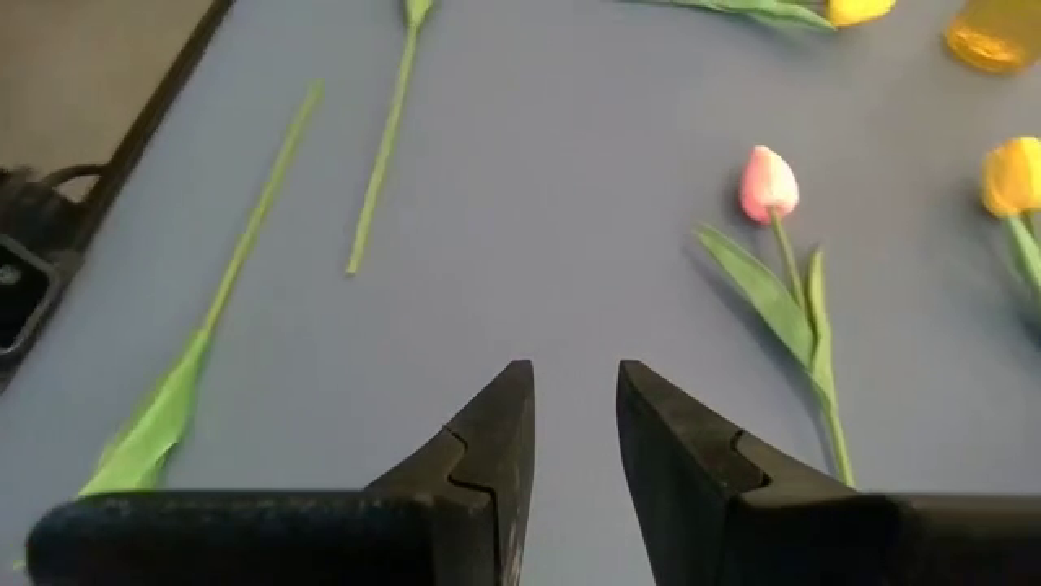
1. I need the green stem located at x=387, y=139 at the green leaf located at x=757, y=282. Do I move it left or right in the picture?
a. right
b. left
a
2. The green stem located at x=387, y=139 is fixed in place; which horizontal direction should the pink tulip located at x=768, y=181 be shifted to reach it?
a. left
b. right
a
3. Is the pink tulip located at x=768, y=181 less broad than 47 millimetres?
a. No
b. Yes
b
4. Toward the green stem located at x=387, y=139, does the green leaf located at x=757, y=282 need to move up or down in the image?
a. down
b. up
b
5. Judging by the image, which way, down or up, should the pink tulip located at x=768, y=181 go to reach the green leaf located at x=757, y=282?
a. down
b. up
a
